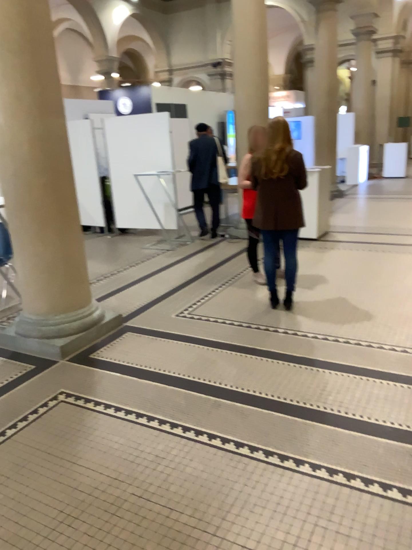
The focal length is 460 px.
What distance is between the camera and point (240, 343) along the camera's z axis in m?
3.57

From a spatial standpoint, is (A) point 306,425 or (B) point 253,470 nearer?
(B) point 253,470

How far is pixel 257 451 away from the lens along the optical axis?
92.3 inches

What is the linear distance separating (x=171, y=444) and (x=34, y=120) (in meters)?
2.34

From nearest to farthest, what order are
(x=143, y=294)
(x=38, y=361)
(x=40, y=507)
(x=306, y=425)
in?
(x=40, y=507), (x=306, y=425), (x=38, y=361), (x=143, y=294)

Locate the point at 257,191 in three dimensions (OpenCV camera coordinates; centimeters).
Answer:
(44, -71, 396)

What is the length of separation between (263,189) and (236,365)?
5.02 ft

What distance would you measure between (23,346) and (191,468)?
1.95 m

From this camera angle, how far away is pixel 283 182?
150 inches

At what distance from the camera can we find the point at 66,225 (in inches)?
138

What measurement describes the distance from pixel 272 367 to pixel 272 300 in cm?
119

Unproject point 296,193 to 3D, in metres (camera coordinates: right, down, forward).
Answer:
(0.75, -0.67, 3.87)

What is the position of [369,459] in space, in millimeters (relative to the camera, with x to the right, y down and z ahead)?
(782, 897, 2221)

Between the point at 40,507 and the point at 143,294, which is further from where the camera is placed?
the point at 143,294

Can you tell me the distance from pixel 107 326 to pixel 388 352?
7.32 ft

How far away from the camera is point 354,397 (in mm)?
2752

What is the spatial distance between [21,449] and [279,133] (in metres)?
2.93

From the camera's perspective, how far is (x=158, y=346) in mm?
3594

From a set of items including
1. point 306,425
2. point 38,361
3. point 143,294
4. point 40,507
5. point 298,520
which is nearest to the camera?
point 298,520

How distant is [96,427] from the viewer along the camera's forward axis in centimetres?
261

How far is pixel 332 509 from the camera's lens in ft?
6.40

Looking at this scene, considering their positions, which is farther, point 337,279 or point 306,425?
point 337,279

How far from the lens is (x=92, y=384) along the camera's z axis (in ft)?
10.1
